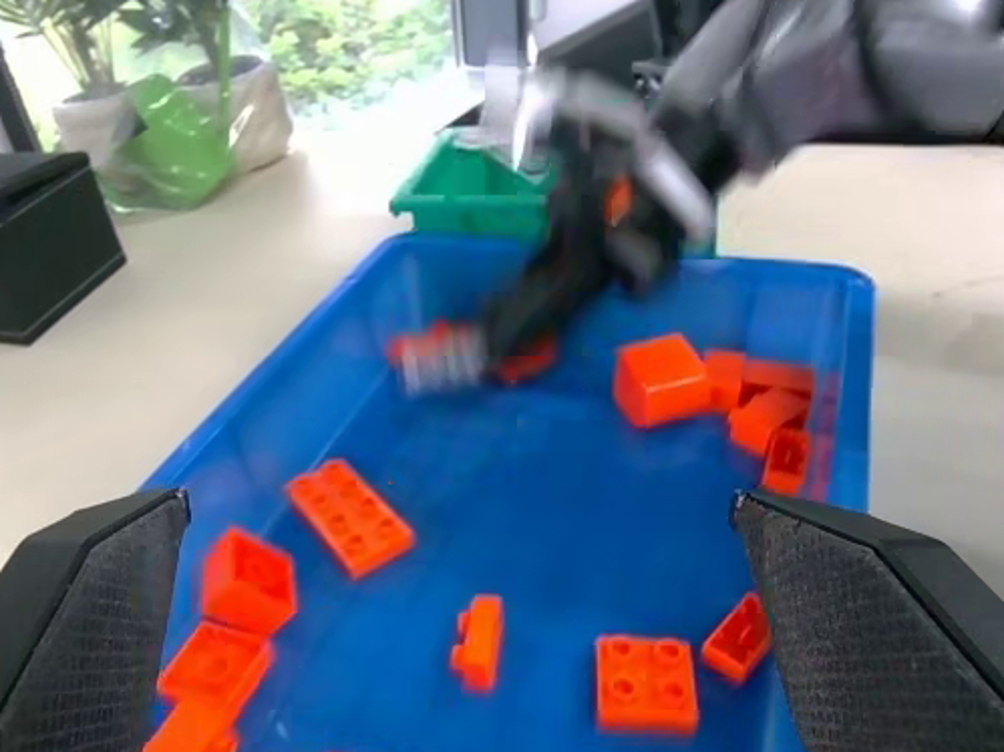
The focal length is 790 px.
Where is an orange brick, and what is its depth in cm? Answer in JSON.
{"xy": [644, 674], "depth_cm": 24.6}
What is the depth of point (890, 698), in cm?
7.1
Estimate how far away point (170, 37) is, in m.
0.661
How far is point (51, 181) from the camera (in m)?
0.546
